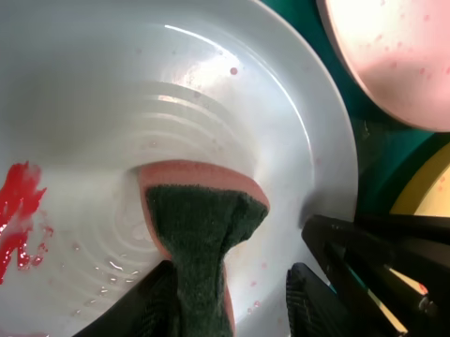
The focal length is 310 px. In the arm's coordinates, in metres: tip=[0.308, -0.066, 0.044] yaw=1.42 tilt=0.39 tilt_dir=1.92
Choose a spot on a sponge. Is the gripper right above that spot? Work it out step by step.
Sponge: pixel (205, 204)
Going straight down, the gripper lands at: (214, 250)
Error right in the image ≈ -0.002 m
Error up in the image ≈ 0.018 m
Image right, in the arm's axes = (cos(yaw), sin(yaw)) = (cos(1.42), sin(1.42)) = (0.150, 0.989)
Image up, in the arm's axes = (-sin(yaw), cos(yaw)) = (-0.989, 0.150)
Move = error right * image right + error up * image up = -0.002 * (0.150, 0.989) + 0.018 * (-0.989, 0.150) = (-0.018, 0.001) m
New position = tip + move = (0.308, -0.066) + (-0.018, 0.001) = (0.290, -0.065) m
Length of the move = sqrt((-0.018)^2 + 0.001^2) = 0.018 m
Lined up (within 0.02 m)? 0.018 < 0.02, so yes
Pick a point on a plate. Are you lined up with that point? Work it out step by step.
Plate: pixel (88, 89)
Going straight down, the gripper lands at: (214, 250)
Error right in the image ≈ -0.038 m
Error up in the image ≈ 0.056 m
Image right, in the arm's axes = (cos(yaw), sin(yaw)) = (cos(1.42), sin(1.42)) = (0.150, 0.989)
Image up, in the arm's axes = (-sin(yaw), cos(yaw)) = (-0.989, 0.150)
Move = error right * image right + error up * image up = -0.038 * (0.150, 0.989) + 0.056 * (-0.989, 0.150) = (-0.061, -0.029) m
New position = tip + move = (0.308, -0.066) + (-0.061, -0.029) = (0.247, -0.095) m
Length of the move = sqrt((-0.061)^2 + (-0.029)^2) = 0.068 m
Lined up (within 0.02 m)? 0.068 >= 0.02, so no
